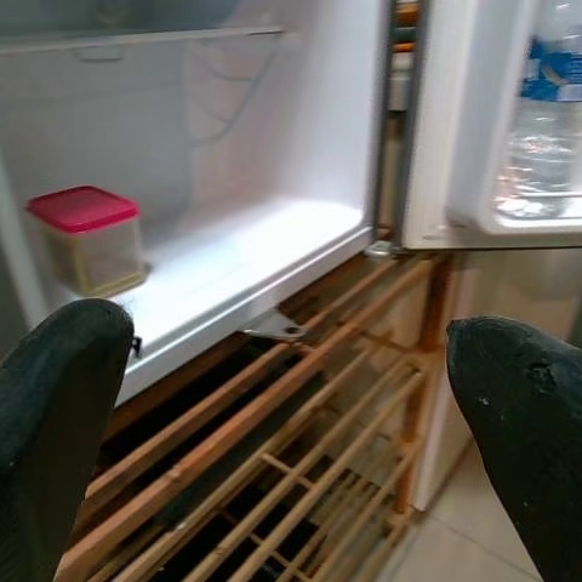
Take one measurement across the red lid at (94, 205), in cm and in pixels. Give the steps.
Real span: about 6.6 cm
Edges: (41, 219), (124, 198)
Apparent span = sqrt((124 - 41)^2 + (219 - 198)^2) = 86 px
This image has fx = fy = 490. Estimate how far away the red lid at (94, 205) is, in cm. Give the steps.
Depth = focal length * real span / apparent span = 490 * 6.6 / 86 = 37.6 cm
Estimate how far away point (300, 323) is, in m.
0.453
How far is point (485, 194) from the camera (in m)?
0.421
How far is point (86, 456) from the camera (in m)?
0.082
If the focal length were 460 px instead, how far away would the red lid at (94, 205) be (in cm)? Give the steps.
Depth = focal length * real span / apparent span = 460 * 6.6 / 86 = 35.3 cm
